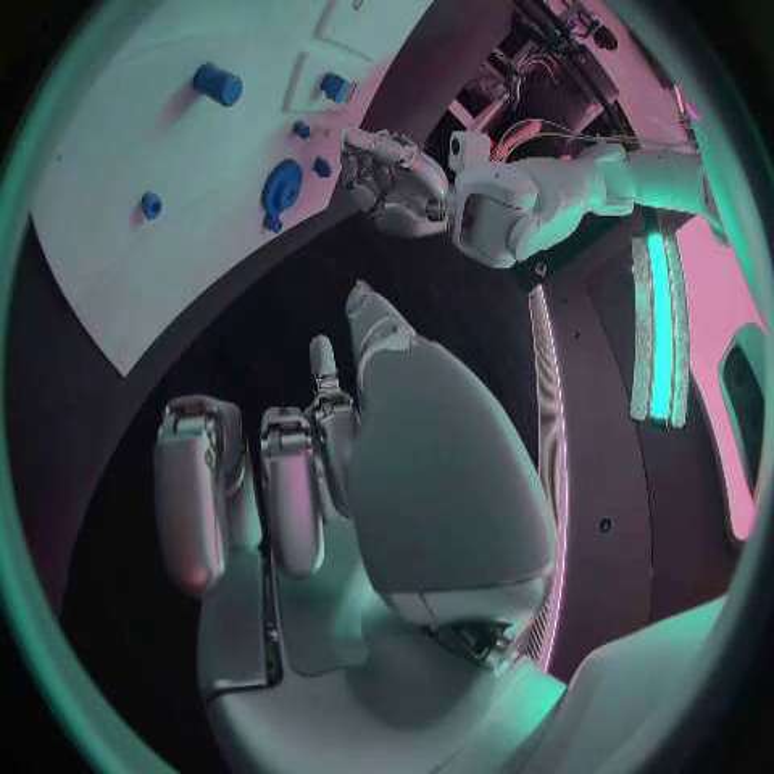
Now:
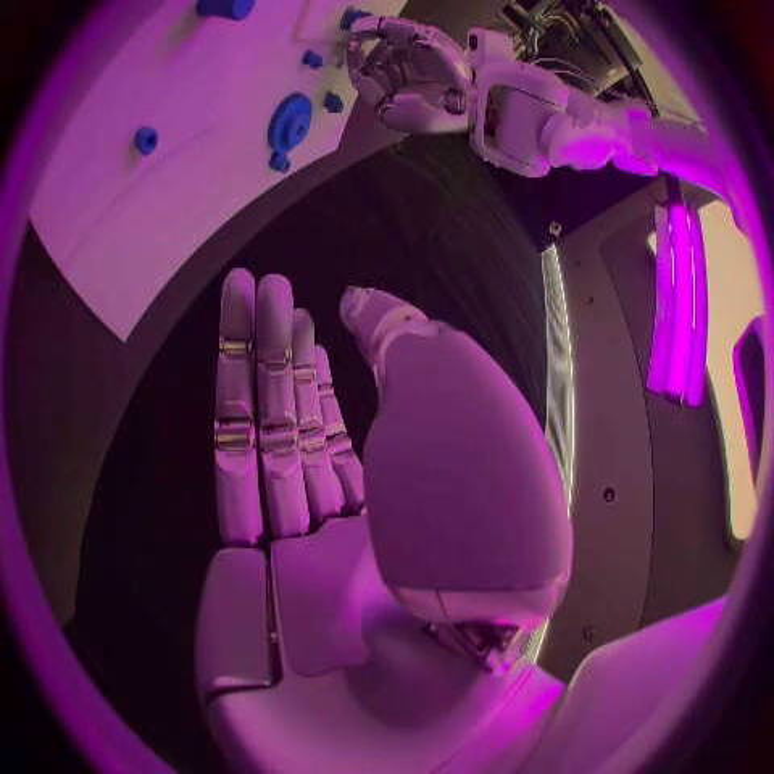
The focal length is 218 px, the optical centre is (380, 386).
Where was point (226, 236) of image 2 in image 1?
[222, 287]
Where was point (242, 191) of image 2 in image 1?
[238, 248]
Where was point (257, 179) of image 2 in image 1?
[252, 238]
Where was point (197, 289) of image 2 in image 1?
[194, 334]
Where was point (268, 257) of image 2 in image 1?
[261, 308]
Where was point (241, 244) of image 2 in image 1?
[236, 295]
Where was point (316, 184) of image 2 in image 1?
[308, 240]
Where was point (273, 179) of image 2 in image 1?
[266, 238]
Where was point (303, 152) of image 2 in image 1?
[294, 213]
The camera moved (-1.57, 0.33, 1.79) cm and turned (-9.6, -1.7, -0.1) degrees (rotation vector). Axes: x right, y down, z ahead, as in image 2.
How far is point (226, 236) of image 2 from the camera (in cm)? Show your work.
In image 1: (222, 287)
Lens distortion: too large to triangulate
Depth by eye ≈ 22.3 cm
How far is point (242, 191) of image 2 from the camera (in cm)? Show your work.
In image 1: (238, 248)
Lens distortion: too large to triangulate
Depth by eye ≈ 18.3 cm
